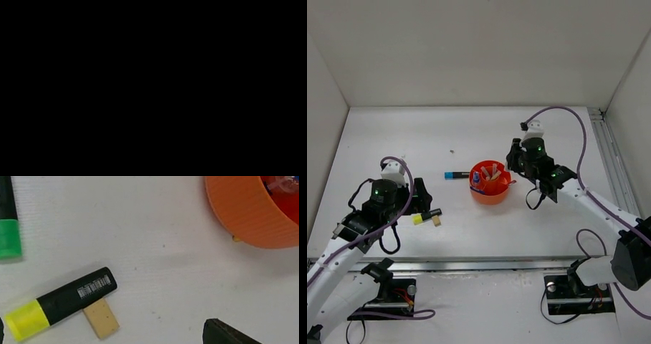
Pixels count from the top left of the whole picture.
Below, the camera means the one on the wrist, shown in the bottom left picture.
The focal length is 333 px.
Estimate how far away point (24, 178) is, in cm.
30.8
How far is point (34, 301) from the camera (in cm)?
29.1
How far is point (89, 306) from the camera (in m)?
0.30
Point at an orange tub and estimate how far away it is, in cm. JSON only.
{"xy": [240, 188], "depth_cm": 28.7}
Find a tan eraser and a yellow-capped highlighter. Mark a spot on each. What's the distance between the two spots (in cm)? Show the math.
Tan eraser: pixel (101, 319), depth ≈ 30.7 cm
Yellow-capped highlighter: pixel (61, 302), depth ≈ 29.3 cm
Gap in the image plane ≈ 3.8 cm
Depth gap = 30.7 − 29.3 = 1.4 cm
Total distance = √(gap in the image plane² + depth gap²) = √(3.8² + 1.4²) = 4.0 cm
